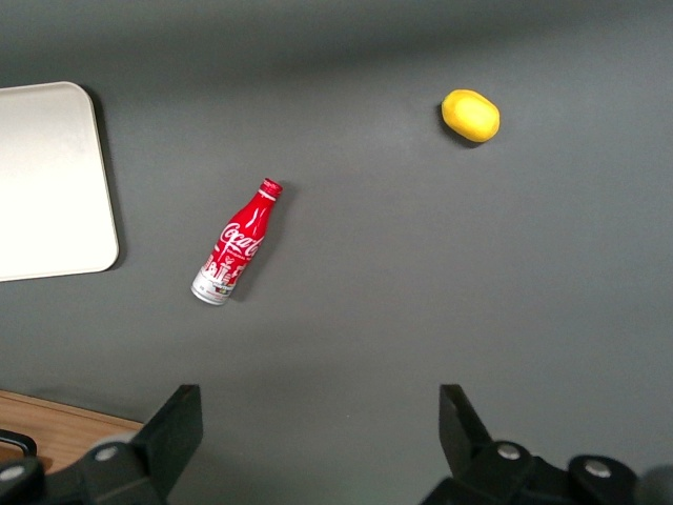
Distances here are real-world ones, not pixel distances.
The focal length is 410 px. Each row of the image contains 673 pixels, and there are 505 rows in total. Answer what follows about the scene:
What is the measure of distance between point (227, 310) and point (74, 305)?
235 millimetres

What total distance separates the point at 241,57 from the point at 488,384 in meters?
0.590

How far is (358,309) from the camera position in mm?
596

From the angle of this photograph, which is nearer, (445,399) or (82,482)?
(82,482)

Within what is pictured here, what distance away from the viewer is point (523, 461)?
0.092 metres

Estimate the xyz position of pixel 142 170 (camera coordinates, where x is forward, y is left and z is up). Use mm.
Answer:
(571, 282, 117)

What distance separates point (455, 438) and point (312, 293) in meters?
0.484

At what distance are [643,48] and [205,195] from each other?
62.8 cm

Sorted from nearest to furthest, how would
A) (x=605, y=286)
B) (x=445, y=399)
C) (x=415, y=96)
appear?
(x=445, y=399), (x=415, y=96), (x=605, y=286)

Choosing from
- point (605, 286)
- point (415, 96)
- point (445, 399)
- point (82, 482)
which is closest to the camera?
point (82, 482)

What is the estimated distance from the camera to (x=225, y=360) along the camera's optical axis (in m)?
0.611

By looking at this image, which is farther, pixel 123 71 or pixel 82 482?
pixel 123 71

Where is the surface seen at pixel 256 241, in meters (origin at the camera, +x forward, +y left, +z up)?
(0.546, 0.115, 0.016)

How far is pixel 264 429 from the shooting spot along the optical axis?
62.7 centimetres

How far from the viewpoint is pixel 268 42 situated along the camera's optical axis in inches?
21.38

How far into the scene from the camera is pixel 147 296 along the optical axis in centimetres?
60.2

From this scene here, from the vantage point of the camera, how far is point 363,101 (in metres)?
0.552

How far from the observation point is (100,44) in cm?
54.7

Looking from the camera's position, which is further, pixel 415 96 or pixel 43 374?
pixel 43 374

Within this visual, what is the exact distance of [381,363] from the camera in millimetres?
608

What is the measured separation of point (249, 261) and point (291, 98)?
0.758 ft

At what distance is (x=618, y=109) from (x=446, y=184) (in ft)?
0.835

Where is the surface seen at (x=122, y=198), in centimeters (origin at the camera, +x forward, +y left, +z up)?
(57.7, 31.4, 7.9)
